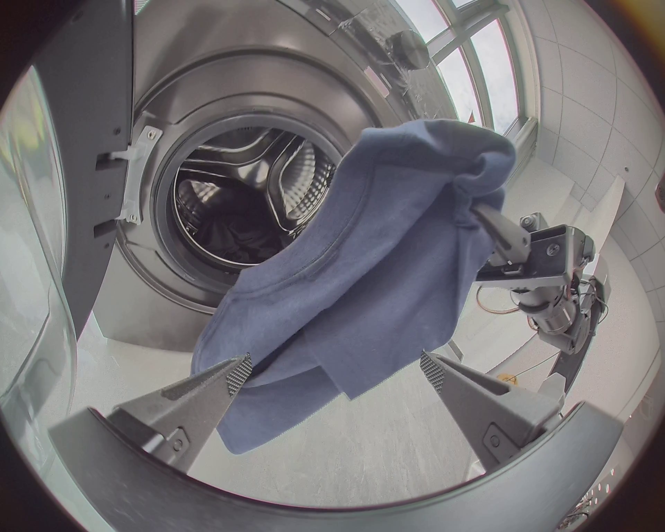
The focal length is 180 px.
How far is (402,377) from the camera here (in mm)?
973

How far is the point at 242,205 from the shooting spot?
47.4 cm

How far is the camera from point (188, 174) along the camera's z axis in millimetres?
361

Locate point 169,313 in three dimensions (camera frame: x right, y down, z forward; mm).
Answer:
(-326, 97, 277)

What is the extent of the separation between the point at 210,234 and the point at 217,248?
0.042 metres

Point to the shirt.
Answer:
(373, 242)

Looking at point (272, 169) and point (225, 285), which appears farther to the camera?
point (272, 169)

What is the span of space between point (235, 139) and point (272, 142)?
94mm

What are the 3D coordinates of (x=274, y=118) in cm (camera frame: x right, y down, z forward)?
(-6.5, -16.5, 16.2)

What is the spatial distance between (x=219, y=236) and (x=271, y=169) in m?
0.222

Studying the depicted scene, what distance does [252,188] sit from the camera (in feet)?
1.504

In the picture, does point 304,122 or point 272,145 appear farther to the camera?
point 272,145

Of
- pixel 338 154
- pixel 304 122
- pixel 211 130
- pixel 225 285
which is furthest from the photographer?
pixel 225 285

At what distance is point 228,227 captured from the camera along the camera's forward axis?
0.391 metres

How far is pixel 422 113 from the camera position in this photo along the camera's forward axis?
0.198 meters

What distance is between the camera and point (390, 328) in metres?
0.122

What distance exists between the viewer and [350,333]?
0.413ft

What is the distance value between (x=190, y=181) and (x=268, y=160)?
0.223m
